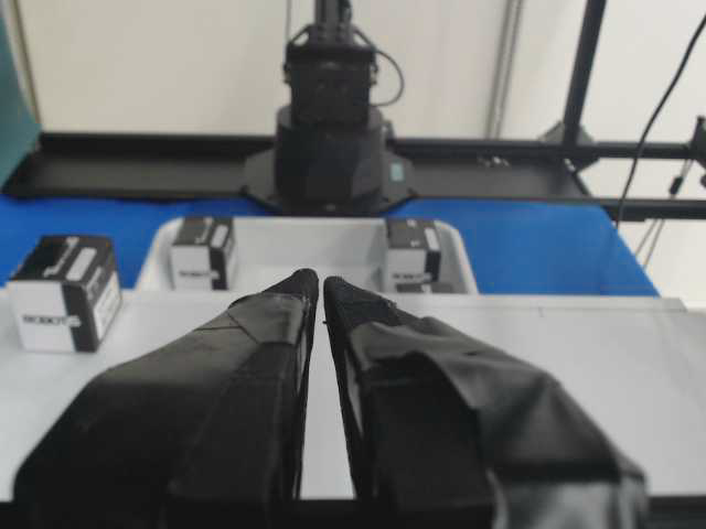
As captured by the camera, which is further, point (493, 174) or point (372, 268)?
point (493, 174)

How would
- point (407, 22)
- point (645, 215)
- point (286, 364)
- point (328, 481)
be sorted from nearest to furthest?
point (286, 364), point (328, 481), point (645, 215), point (407, 22)

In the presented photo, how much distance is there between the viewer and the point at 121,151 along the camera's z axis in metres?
0.863

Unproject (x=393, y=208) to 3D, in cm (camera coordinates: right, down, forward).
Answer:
(5.5, -5.3, 72.9)

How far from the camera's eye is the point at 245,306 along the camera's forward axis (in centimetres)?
10.0

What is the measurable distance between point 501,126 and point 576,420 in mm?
1186

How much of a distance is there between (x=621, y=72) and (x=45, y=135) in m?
0.892

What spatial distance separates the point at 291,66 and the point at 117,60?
569 millimetres

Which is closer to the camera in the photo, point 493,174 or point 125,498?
point 125,498

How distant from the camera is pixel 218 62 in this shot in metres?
1.107

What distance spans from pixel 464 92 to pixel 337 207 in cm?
54.2

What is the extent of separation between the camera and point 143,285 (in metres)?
0.537

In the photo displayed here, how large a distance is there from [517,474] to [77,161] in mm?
856

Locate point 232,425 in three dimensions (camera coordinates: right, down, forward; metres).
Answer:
(-0.009, 0.014, 0.059)

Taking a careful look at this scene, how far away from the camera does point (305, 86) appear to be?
64.8cm

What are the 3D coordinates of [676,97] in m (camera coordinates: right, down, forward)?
(0.574, -0.277, 1.190)

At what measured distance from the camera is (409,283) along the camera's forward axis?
56.7 centimetres

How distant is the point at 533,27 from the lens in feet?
3.630

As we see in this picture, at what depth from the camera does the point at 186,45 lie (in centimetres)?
109.2

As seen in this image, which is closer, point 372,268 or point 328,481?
point 328,481

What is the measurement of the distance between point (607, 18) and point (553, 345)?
83.9 centimetres

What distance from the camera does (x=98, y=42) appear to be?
1083mm

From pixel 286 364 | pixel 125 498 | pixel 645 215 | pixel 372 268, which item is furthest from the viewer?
pixel 645 215
